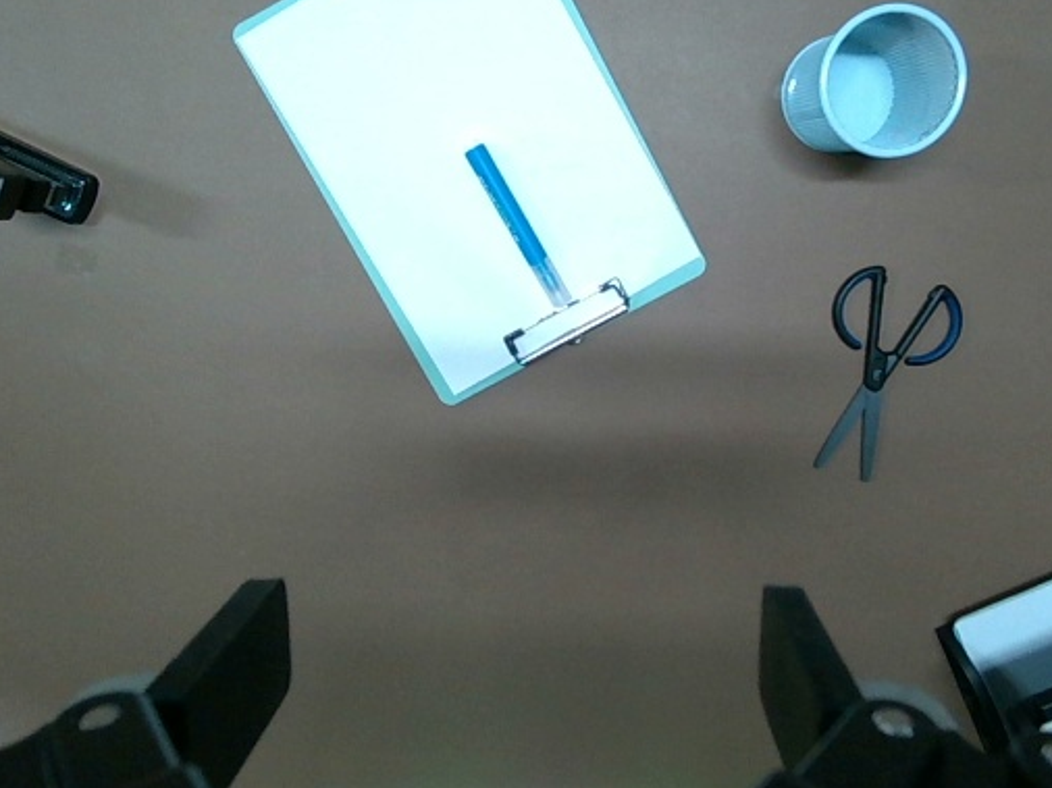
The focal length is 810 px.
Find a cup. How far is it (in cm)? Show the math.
Location: (874, 90)
Endpoints: (784, 80), (965, 80)
Apparent size = 965 − 784 = 181 px
Physical size ≈ 11.5 cm
Depth = focal length × physical size / apparent size = 810 × 11.5 / 181 = 51.5 cm
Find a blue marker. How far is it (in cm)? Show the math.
Location: (477, 154)
Endpoints: (474, 149), (564, 306)
Apparent size = √((564 − 474)² + (306 − 149)²) = 181 px
Physical size ≈ 12.9 cm
Depth = focal length × physical size / apparent size = 810 × 12.9 / 181 = 57.7 cm
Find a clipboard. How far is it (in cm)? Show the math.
Location: (443, 44)
Endpoints: (337, 222), (608, 71)
Apparent size = √((608 − 337)² + (222 − 71)²) = 310 px
Physical size ≈ 22.2 cm
Depth = focal length × physical size / apparent size = 810 × 22.2 / 310 = 58.0 cm
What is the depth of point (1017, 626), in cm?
61.4
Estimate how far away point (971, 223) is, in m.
0.590
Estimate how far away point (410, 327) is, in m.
0.594
